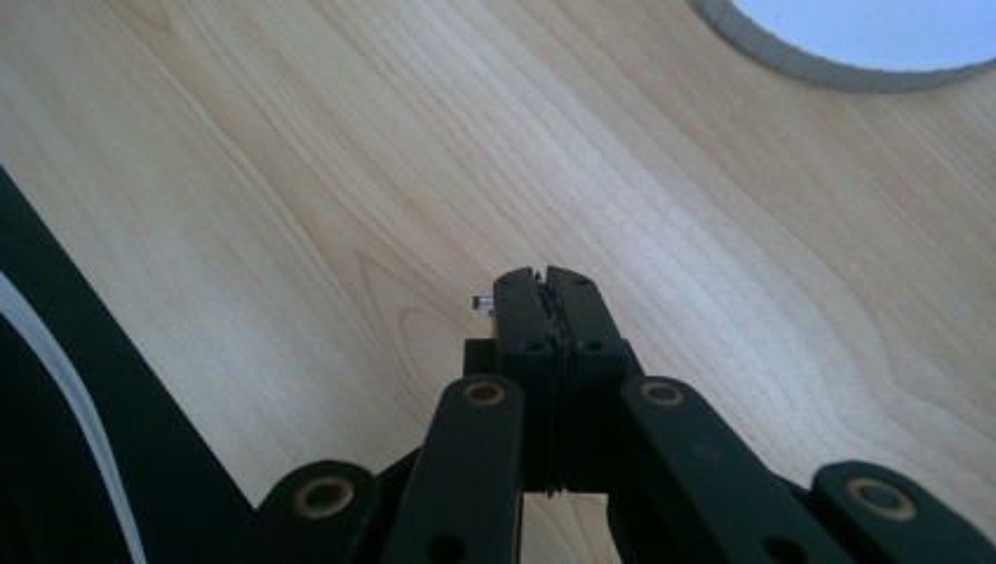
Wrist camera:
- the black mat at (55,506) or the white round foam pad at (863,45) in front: the white round foam pad
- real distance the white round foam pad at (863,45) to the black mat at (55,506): 37.4 centimeters
